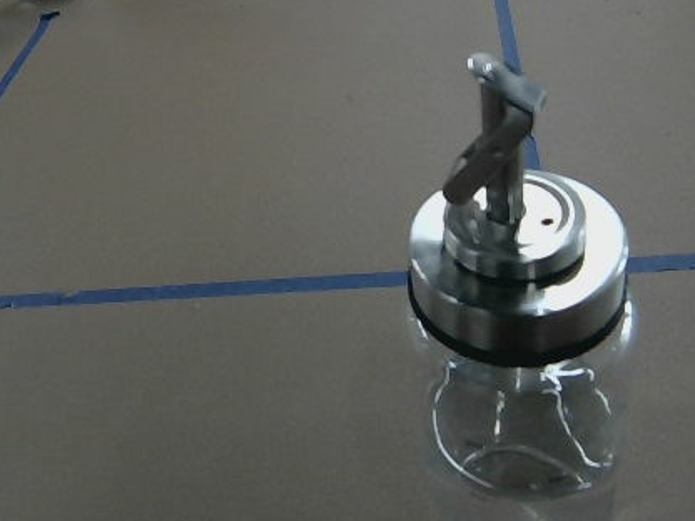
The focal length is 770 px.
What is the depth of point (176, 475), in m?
0.34
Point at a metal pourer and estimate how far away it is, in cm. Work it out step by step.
Pixel: (517, 276)
Edge pixels: (439, 192), (626, 256)
Apparent size = √((626 - 439)² + (256 - 192)²) = 198 px
True size ≈ 4.4 cm
Distance = focal length · true size / apparent size = 770 · 4.4 / 198 = 17.1 cm
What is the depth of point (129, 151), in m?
0.53
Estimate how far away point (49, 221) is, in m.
0.48
